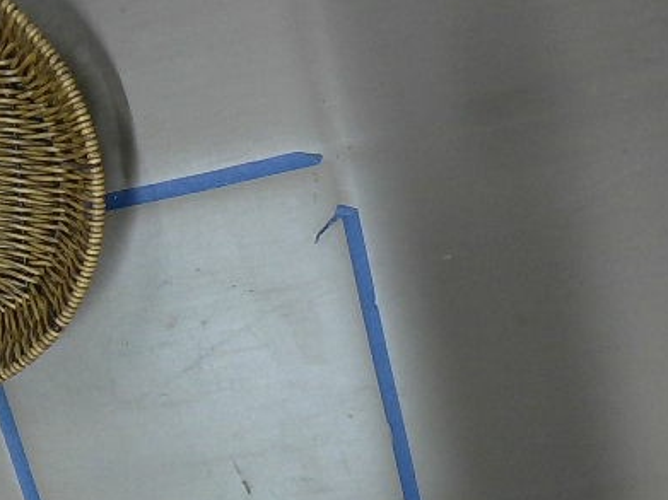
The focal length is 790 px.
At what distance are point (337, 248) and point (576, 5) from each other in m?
0.187

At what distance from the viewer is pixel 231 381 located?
478 millimetres

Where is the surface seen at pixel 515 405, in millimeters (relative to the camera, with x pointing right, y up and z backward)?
(109, -94, -473)

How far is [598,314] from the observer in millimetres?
460

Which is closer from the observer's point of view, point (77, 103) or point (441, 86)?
point (77, 103)

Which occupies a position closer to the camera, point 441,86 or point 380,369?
point 441,86

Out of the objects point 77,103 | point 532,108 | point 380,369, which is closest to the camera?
point 77,103

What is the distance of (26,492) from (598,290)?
0.372 meters

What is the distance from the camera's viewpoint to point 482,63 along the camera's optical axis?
438 mm

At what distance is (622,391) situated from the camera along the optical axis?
0.468 meters

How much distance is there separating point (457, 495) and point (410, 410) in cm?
6.3

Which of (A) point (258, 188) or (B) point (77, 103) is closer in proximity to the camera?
(B) point (77, 103)

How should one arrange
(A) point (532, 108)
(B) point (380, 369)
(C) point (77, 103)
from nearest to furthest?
(C) point (77, 103), (A) point (532, 108), (B) point (380, 369)

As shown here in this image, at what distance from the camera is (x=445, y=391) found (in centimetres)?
47.3

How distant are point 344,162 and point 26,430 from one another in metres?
0.256

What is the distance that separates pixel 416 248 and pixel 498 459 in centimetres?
14.2

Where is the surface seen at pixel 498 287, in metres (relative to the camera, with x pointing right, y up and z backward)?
(0.096, -0.022, -0.460)

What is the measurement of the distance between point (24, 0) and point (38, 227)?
12.5cm

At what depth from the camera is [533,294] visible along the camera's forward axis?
0.460 meters

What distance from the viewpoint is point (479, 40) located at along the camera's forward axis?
0.436 m

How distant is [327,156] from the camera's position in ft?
1.480

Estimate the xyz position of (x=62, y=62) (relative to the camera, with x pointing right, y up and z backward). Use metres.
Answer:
(-0.137, 0.095, -0.408)

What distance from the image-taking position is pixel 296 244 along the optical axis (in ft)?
1.513
